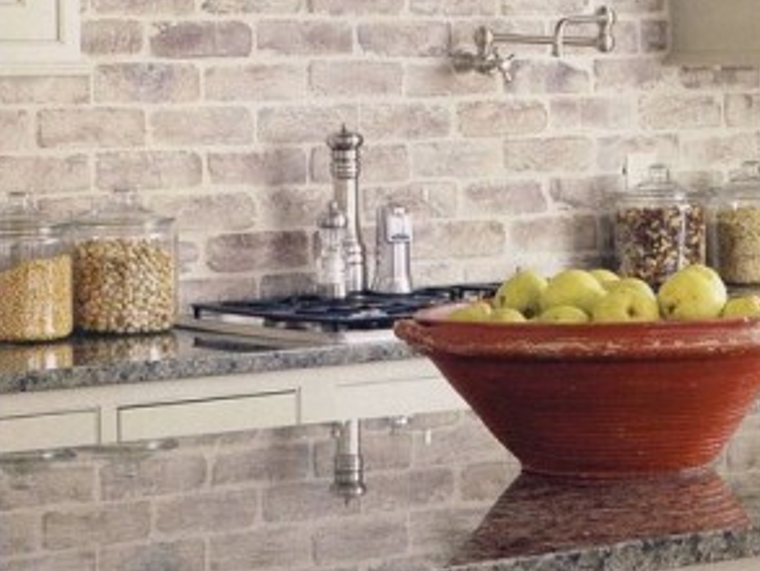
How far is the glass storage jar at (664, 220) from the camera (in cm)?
557.8
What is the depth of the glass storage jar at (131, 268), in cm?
473.4
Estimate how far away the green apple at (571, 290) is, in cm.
305.5
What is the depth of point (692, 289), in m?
3.045
